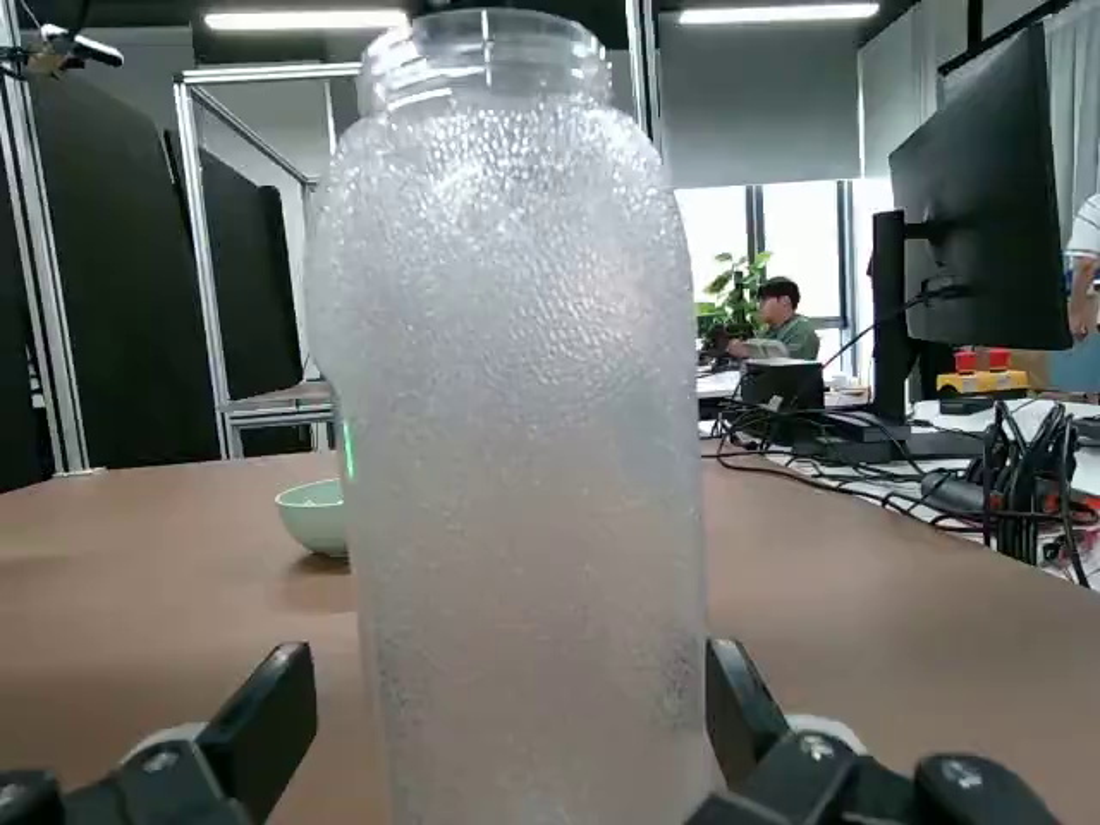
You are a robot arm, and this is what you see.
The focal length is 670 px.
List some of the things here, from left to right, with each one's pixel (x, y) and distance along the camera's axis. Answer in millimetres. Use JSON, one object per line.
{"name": "light green bowl", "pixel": [311, 513], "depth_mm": 562}
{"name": "black box", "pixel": [779, 384], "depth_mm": 1022}
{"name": "black computer monitor", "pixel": [973, 186], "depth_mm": 767}
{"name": "black cable bundle", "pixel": [1025, 485], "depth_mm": 515}

